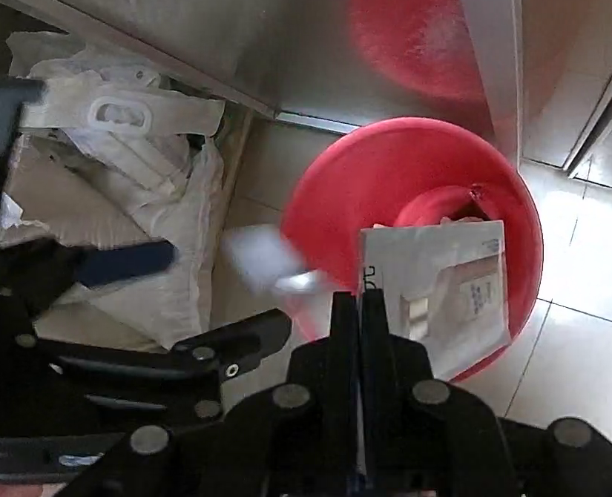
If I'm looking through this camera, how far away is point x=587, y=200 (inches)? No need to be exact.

17 inches.

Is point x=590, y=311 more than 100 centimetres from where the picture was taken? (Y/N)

N.

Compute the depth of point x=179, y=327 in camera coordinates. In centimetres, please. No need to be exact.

52 centimetres.

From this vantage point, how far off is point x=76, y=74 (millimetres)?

362 millimetres.

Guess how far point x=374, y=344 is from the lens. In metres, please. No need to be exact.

0.10 metres.

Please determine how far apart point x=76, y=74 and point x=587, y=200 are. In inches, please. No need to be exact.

22 inches.

